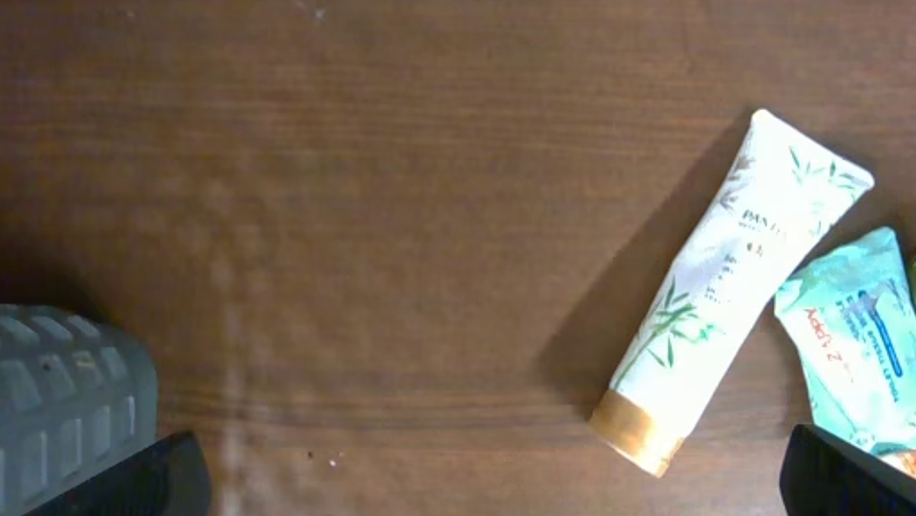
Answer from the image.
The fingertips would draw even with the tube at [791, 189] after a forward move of 9.4 inches.
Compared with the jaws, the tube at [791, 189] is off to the right.
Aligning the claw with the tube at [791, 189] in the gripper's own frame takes 6.5 inches to the right and 1.5 inches down.
